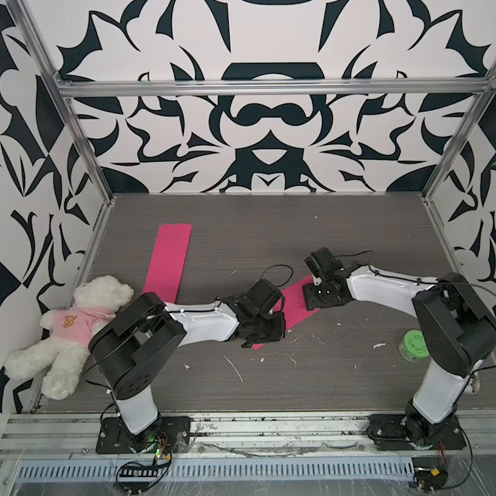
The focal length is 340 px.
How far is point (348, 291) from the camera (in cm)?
69.1
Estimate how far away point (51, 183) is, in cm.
95.2
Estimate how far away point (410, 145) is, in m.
1.119
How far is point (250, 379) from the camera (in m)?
0.834
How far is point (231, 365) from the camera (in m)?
0.856
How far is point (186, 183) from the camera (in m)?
1.230
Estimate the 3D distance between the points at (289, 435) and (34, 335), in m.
0.661
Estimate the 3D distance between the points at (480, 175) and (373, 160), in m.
0.315
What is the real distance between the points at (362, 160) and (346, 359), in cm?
65.7
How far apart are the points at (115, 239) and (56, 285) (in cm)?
22.5
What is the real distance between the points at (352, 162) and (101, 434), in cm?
105.1
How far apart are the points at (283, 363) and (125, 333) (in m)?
0.493
